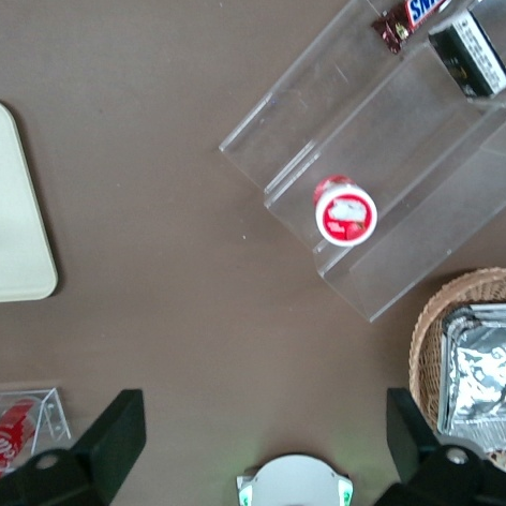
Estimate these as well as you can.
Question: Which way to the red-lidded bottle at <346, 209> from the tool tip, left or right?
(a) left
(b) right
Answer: (b) right

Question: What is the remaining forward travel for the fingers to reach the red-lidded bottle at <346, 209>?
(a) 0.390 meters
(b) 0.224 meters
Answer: (b) 0.224 meters

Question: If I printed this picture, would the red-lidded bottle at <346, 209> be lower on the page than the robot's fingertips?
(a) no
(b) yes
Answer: (a) no

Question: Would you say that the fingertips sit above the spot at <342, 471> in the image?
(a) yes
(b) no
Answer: (a) yes

